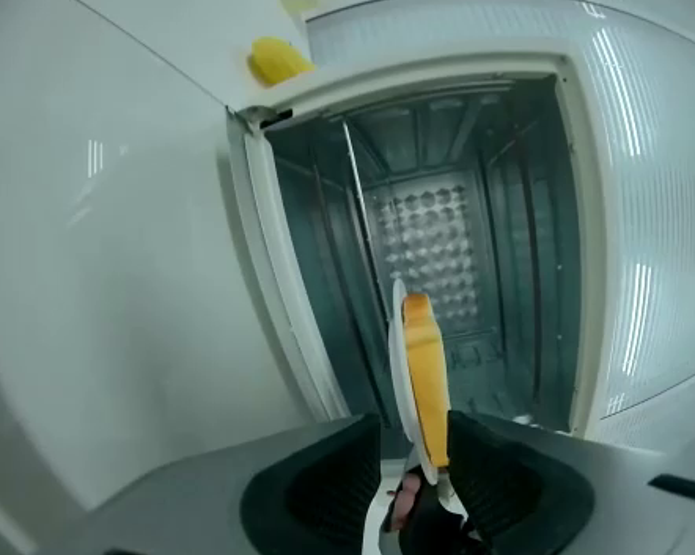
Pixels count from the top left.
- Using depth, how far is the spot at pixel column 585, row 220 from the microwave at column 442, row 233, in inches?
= 10.0
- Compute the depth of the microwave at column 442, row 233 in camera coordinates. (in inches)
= 14.2
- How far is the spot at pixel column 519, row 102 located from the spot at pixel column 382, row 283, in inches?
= 12.6
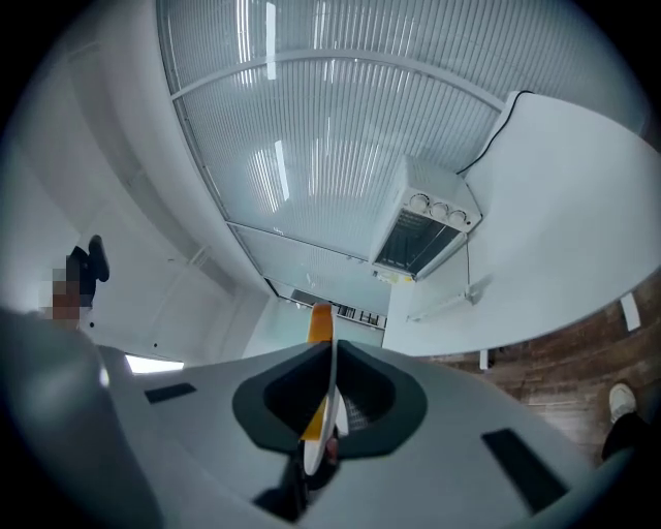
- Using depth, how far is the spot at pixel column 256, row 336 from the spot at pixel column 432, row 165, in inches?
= 129.3
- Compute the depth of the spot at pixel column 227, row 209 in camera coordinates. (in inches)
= 45.3
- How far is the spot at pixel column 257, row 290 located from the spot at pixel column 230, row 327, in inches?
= 36.2
